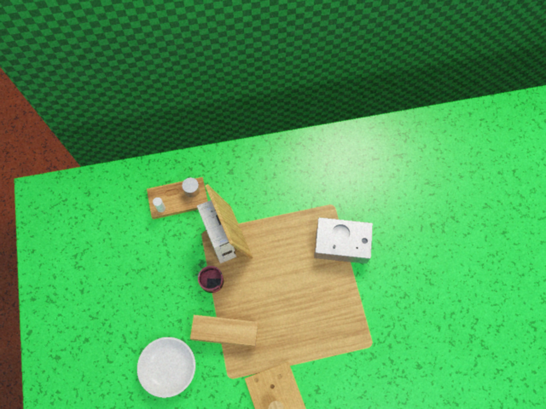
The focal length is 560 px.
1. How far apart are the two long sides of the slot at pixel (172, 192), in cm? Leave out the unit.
1.3
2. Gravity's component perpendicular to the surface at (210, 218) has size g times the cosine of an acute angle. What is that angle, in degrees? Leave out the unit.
0
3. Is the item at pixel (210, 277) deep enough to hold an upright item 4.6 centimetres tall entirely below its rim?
no
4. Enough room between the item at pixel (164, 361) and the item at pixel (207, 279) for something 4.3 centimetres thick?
yes
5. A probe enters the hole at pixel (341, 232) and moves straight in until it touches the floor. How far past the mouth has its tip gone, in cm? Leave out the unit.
1.1
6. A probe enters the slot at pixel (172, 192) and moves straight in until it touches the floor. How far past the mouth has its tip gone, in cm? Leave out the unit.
0.5
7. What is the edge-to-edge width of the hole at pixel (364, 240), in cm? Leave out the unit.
1.2
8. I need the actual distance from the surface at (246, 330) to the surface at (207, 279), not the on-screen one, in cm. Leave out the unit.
11.8
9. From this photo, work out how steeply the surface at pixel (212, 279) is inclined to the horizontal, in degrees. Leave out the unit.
0
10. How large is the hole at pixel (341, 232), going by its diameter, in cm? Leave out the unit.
3.2
